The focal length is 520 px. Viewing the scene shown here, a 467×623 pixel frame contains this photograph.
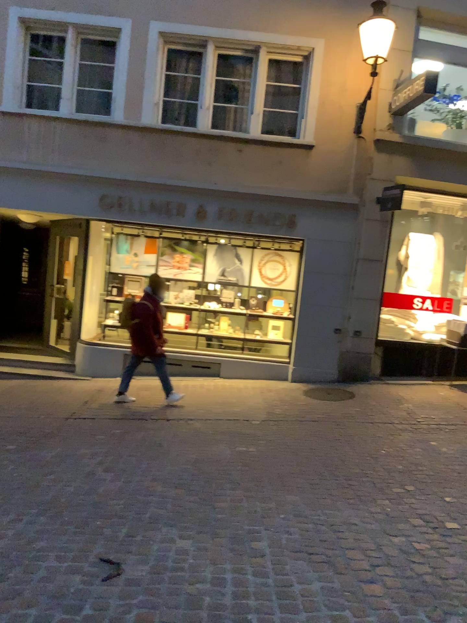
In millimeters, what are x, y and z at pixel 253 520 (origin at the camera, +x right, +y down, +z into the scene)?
(127, 1349, 3232)

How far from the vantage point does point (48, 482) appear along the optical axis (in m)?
3.81

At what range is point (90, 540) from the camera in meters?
2.91

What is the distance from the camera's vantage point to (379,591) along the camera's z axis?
8.15ft

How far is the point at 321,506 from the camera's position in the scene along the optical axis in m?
3.50

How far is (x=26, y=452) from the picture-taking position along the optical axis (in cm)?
453

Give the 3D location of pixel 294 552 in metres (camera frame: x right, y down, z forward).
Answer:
(0.34, 1.36, 2.83)

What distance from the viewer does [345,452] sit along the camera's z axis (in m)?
4.72

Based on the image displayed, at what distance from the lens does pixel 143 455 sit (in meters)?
4.52

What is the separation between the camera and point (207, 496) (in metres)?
3.63

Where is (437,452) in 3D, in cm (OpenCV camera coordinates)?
(190, 137, 478)

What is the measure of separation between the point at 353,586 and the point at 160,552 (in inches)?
39.8

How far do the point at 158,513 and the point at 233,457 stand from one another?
4.39 ft

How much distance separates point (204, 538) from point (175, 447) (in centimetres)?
186

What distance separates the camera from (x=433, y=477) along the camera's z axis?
412 cm
